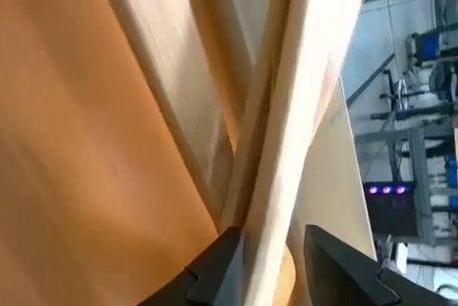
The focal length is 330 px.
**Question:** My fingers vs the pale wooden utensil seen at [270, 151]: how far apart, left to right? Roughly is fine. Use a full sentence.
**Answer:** I need to move sideways to line up with the pale wooden utensil seen at [270, 151], and the move is 4 mm left.

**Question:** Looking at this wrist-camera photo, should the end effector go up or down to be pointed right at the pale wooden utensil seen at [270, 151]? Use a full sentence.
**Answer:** To point right at the pale wooden utensil seen at [270, 151], the image-frame shift for the gripper is up.

